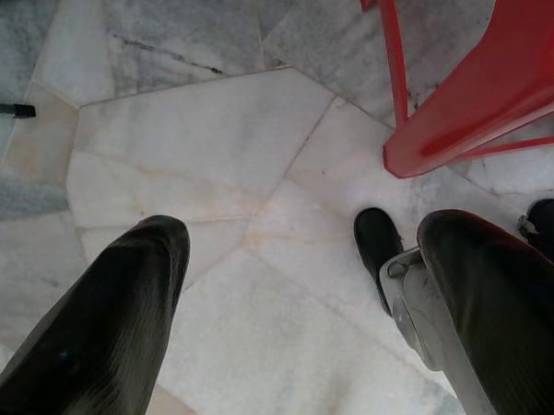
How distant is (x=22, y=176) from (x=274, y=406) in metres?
0.65

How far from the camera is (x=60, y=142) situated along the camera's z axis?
72.1cm

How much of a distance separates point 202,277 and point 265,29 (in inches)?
17.84

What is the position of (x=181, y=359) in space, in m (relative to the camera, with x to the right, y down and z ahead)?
(-0.179, 0.284, 0.702)

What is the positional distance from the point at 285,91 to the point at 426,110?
0.29 metres

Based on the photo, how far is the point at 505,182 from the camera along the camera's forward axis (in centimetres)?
61.3

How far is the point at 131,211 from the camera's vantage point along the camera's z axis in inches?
27.77

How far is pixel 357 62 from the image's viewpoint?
2.065 ft

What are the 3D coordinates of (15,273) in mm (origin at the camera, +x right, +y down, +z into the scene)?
(-521, 132, 752)

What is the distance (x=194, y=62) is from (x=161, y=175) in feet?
0.69

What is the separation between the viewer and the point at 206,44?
0.67 meters

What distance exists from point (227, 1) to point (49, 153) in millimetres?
440

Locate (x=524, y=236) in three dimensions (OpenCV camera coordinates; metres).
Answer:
(0.410, 0.049, 0.610)

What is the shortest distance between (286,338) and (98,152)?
1.608 ft

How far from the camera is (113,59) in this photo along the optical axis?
69.4cm

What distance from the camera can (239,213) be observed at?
673mm

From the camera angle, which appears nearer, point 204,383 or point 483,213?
point 483,213

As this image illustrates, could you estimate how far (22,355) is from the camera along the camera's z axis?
6.9cm

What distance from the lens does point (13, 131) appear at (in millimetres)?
735

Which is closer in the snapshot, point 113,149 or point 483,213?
point 483,213
